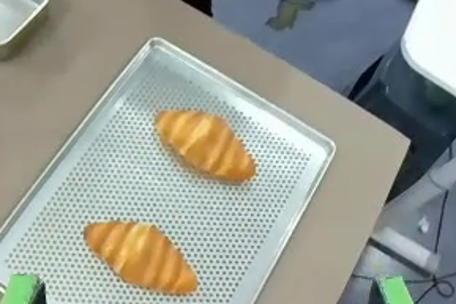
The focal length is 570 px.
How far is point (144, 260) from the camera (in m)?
0.638
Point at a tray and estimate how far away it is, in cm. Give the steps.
Position in the image: (242, 237)
Opposite edges: (58, 154), (266, 280)
Apparent size = √((266 − 58)² + (280 − 154)²) = 243 px
Real size ≈ 30.9 cm
Distance from the camera = focal length × real size / apparent size = 570 × 30.9 / 243 = 72.5 cm
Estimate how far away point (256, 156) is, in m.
0.766
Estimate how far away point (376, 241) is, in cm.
169.8
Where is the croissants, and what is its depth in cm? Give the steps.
Position in the image: (142, 255)
Opposite edges: (103, 222), (187, 295)
Apparent size = √((187 − 103)² + (295 − 222)²) = 111 px
Real size ≈ 13.2 cm
Distance from the camera = focal length × real size / apparent size = 570 × 13.2 / 111 = 67.8 cm
